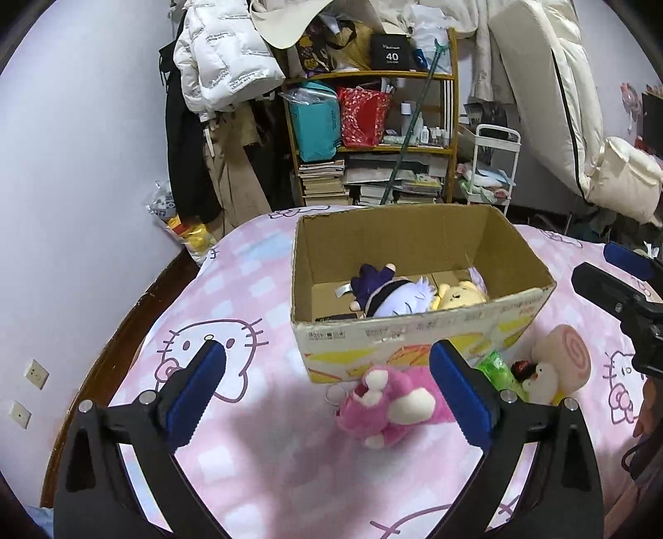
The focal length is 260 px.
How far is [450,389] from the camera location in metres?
0.084

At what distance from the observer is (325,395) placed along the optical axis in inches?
9.20

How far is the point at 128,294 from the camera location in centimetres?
86.0

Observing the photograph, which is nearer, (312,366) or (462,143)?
(312,366)

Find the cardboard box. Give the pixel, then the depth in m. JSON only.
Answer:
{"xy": [414, 332], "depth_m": 0.181}

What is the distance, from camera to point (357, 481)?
167 millimetres

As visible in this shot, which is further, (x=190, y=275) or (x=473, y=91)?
(x=190, y=275)

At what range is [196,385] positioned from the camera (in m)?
0.076

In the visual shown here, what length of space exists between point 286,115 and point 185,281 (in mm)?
919

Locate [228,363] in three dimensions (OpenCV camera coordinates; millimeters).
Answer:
(-117, 109, 271)

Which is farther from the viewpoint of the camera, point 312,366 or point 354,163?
point 354,163

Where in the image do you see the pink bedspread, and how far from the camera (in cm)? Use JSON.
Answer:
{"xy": [256, 290], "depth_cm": 36.2}

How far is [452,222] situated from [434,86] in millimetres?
1057

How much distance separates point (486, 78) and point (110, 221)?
66.08 inches

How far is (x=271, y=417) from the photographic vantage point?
0.721ft

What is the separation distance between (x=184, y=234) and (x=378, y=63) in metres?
1.058

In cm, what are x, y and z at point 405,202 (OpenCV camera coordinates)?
(35.0, -30.7, 110.5)

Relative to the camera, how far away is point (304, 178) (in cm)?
104.2

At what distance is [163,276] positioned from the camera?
1045 mm
